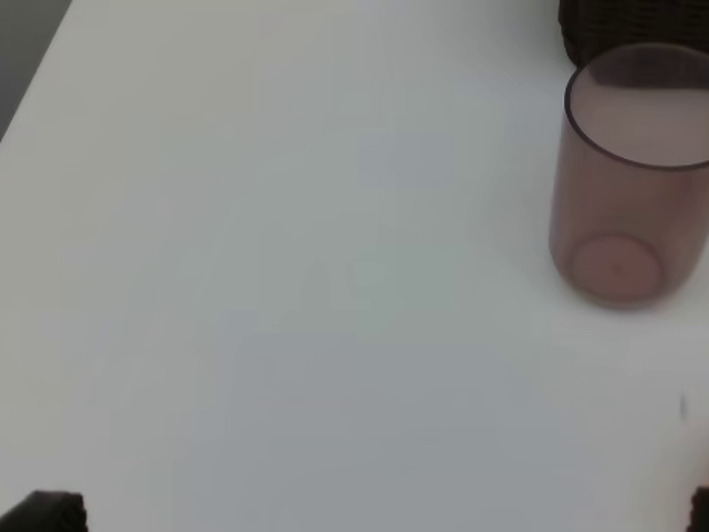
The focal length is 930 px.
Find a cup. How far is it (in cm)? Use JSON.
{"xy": [658, 124], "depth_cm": 39.1}
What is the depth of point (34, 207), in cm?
45.7
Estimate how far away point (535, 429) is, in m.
0.385
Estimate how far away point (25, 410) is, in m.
0.395
